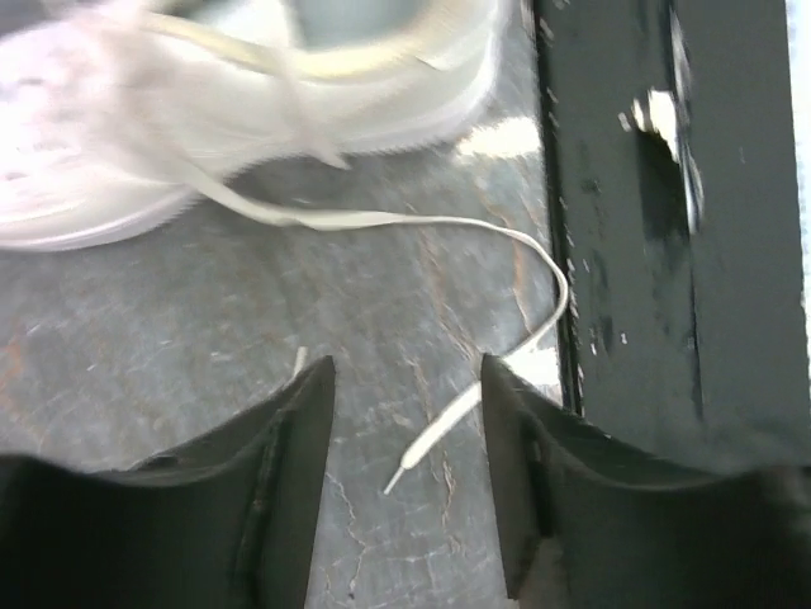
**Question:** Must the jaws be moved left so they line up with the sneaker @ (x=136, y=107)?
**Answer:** yes

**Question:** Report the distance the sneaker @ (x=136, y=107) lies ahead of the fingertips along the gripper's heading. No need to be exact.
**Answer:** About 74mm, forward only.

